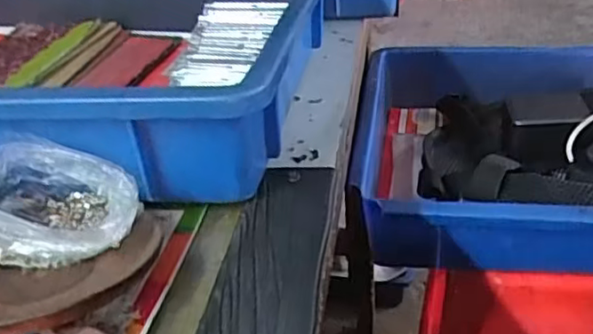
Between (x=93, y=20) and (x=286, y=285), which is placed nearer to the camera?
(x=286, y=285)

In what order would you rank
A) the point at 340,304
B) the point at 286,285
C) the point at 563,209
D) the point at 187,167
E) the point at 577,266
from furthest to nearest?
the point at 340,304 > the point at 577,266 > the point at 563,209 > the point at 187,167 > the point at 286,285

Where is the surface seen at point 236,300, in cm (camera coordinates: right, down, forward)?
(-2.7, 6.2, 30.1)

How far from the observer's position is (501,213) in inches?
17.54

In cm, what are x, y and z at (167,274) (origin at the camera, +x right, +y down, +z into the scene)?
(-6.5, 5.4, 33.0)

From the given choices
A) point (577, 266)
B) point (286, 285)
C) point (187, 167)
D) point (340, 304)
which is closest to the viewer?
point (286, 285)

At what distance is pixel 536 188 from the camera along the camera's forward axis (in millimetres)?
496

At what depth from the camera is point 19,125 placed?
13.12 inches

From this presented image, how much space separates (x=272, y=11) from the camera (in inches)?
21.64

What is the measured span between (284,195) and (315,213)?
22mm

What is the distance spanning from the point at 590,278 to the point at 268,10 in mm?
346

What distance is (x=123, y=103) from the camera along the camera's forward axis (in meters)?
0.313

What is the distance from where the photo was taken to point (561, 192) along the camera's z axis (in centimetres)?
48.9

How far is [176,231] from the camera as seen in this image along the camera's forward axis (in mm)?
355

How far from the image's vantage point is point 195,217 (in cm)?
36.3

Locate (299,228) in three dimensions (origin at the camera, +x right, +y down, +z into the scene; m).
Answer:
(0.002, 0.033, 0.343)

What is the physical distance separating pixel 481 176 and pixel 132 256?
300 mm

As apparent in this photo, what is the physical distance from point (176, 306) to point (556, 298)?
0.324 meters

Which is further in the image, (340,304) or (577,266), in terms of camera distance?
(340,304)

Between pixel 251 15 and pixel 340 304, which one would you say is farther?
pixel 340 304

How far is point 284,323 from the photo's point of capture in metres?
0.288

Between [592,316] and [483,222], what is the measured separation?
0.451 feet

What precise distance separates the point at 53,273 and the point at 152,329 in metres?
0.062
